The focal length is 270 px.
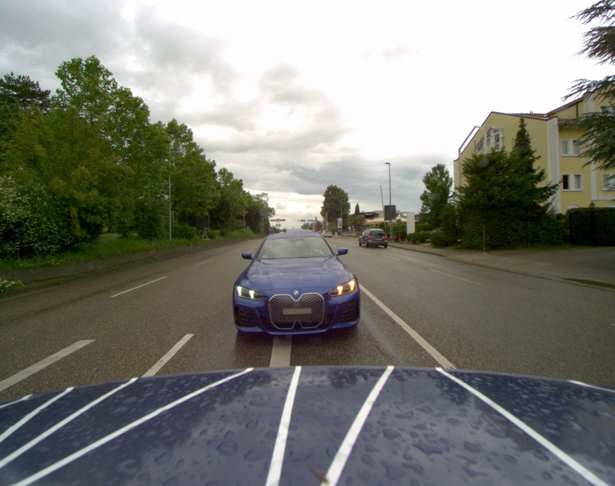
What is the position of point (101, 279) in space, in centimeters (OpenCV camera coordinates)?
(-813, 143, 1059)

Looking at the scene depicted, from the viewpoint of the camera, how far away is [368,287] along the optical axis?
7.58 metres

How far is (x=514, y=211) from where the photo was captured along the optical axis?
15420 mm

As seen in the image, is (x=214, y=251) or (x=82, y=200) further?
(x=214, y=251)

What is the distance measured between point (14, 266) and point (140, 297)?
212 inches

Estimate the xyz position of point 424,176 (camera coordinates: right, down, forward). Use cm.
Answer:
(1914, -1091, 4512)

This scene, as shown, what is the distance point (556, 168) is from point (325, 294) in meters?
31.0

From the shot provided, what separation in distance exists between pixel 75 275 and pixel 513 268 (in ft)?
57.8

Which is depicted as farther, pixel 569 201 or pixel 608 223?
pixel 569 201

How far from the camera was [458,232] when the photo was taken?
17537mm

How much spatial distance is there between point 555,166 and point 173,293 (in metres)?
31.9

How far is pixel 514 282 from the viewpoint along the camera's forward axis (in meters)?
8.39

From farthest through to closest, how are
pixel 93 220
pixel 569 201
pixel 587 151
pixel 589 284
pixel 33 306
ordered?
pixel 569 201, pixel 93 220, pixel 587 151, pixel 589 284, pixel 33 306

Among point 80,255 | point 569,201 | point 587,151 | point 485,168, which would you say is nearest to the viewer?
point 587,151

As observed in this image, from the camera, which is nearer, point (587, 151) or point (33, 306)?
point (33, 306)

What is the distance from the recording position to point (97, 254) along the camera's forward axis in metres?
12.3

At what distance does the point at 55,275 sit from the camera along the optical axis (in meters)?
9.66

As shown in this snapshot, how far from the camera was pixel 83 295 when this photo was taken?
7925 millimetres

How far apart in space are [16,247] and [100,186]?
4705 millimetres

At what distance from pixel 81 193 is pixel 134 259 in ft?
15.3

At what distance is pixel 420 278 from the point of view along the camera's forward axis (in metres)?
9.05

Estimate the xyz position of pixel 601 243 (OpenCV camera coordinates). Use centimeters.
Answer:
(1655, -1, 1602)

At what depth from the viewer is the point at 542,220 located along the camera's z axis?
1606 cm
